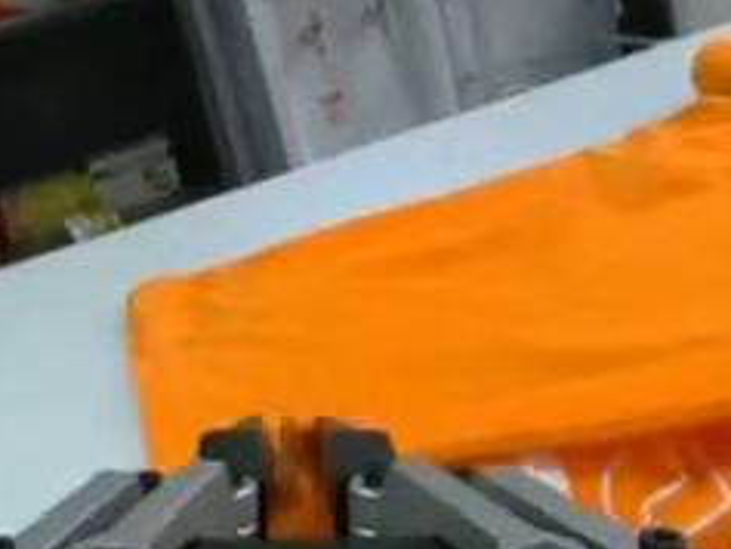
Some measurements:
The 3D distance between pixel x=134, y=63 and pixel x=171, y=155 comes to 18.2 cm.
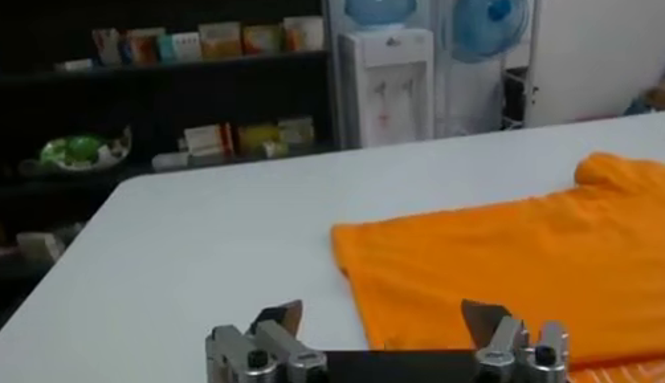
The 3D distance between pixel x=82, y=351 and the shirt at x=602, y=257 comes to 45.3 cm.
